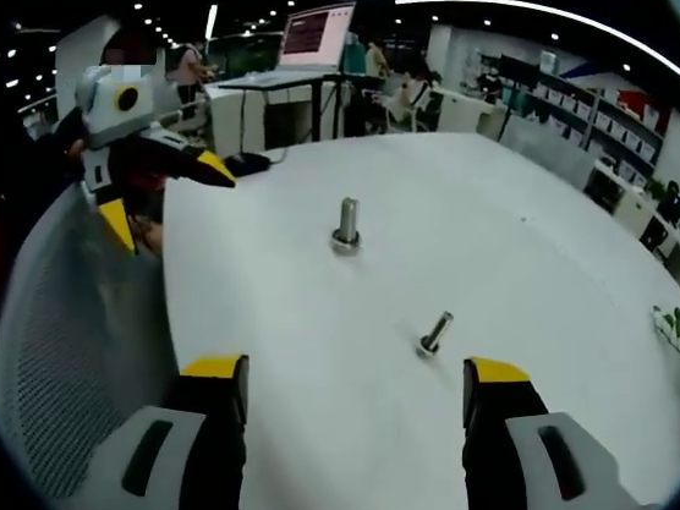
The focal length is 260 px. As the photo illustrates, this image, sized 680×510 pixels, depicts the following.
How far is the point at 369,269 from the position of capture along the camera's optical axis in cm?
30.1

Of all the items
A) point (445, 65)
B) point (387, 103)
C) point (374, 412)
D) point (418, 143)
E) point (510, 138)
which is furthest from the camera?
point (445, 65)

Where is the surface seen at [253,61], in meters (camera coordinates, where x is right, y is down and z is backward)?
(-1.484, -3.247, -3.315)

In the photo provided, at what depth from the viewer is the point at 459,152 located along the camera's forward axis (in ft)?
2.24

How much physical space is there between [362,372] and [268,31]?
5.00 metres

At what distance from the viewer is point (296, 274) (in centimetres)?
28.8

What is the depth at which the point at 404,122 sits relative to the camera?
2.20 metres

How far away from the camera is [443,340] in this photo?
23.2 cm

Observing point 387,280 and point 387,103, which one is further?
point 387,103

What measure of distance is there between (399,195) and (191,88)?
3.51 metres

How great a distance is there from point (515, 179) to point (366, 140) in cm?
44.3

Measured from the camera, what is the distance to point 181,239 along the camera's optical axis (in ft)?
1.06

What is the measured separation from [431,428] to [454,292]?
15.9cm

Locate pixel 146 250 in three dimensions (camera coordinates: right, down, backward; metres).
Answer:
(-0.252, -0.004, -0.269)

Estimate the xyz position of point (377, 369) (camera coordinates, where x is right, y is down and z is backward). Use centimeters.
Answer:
(3.2, 10.0, -20.9)

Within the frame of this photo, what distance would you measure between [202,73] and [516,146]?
135.76 inches

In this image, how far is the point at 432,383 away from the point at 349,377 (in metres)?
0.07

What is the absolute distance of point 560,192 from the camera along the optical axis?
0.58 meters

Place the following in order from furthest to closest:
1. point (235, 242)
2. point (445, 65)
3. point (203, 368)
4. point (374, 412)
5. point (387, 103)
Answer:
point (445, 65) → point (387, 103) → point (235, 242) → point (374, 412) → point (203, 368)

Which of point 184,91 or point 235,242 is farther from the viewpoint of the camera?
point 184,91

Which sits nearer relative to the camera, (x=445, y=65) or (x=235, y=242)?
(x=235, y=242)

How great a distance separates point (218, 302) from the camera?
25.1cm

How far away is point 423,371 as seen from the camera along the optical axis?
20.8cm
